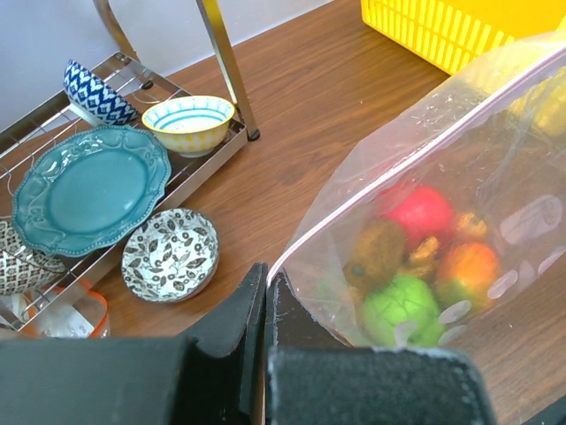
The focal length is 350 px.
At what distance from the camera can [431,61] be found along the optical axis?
54.1 cm

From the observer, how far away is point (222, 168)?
51.0 centimetres

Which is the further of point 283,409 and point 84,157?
point 84,157

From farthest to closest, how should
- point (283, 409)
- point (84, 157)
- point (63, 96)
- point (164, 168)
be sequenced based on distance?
point (63, 96) → point (84, 157) → point (164, 168) → point (283, 409)

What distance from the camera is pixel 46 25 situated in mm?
499

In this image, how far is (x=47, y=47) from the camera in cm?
52.0

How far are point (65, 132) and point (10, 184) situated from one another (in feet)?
0.35

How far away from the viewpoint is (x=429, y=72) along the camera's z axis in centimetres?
54.7

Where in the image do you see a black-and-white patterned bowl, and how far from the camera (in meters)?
[171, 254], 0.438 meters

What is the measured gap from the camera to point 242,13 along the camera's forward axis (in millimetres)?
623

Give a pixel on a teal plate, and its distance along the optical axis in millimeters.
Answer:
(88, 189), 458 millimeters

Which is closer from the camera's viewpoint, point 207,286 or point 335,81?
point 207,286

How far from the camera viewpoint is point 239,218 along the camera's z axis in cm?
46.6

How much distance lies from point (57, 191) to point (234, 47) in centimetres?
40.3

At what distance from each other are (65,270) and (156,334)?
0.442 ft

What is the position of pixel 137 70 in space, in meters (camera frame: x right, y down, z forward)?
(-0.258, -0.247, 0.583)

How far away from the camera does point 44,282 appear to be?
38.0 cm

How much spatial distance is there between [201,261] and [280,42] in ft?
1.45

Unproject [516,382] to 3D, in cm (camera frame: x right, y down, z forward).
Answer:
(22.1, 16.3, 33.2)
